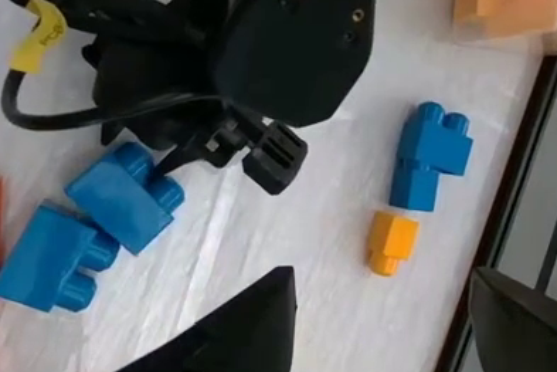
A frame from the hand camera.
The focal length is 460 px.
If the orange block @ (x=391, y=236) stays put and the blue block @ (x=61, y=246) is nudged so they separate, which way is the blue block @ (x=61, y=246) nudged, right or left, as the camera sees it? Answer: left
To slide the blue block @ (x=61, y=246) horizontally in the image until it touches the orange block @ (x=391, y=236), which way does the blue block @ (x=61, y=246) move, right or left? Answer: right
